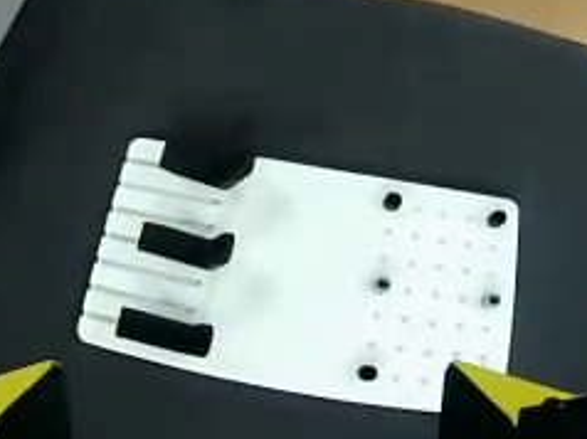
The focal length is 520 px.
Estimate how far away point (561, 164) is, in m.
0.376
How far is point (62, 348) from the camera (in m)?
0.339
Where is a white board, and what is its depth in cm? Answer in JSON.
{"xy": [339, 284], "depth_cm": 34.5}
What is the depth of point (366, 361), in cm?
32.6
